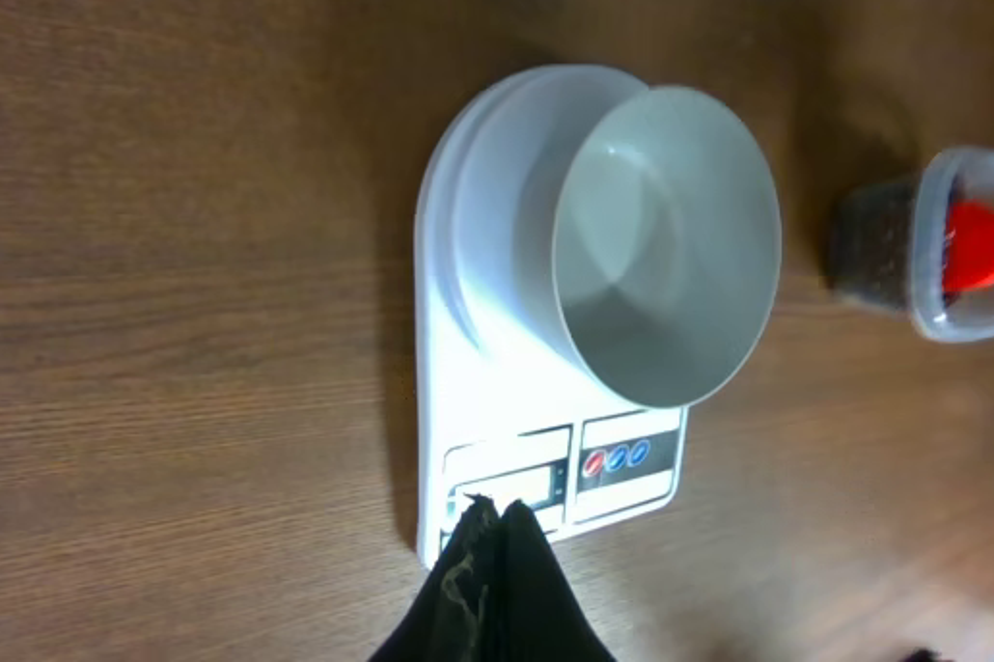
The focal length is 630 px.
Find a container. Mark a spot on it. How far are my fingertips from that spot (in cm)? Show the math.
Where the fingertips would meet: at (504, 537), depth ≈ 9.5 cm
Container: at (888, 228), depth ≈ 39.1 cm
Ahead = object depth - fingertip depth = 39.1 - 9.5 = 29.6 cm
Right of the fingertips ≈ 23.9 cm
Down from the fingertips ≈ -8.9 cm
Straight-line distance = √(ahead² + right² + down²) = √(29.6² + 23.9² + (-8.9)²) = 39.1 cm
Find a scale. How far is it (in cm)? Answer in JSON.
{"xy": [533, 439], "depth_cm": 28.7}
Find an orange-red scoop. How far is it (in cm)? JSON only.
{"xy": [987, 253], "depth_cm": 40.3}
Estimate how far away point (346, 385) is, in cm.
26.0
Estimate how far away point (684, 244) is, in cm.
29.0
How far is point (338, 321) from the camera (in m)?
0.257
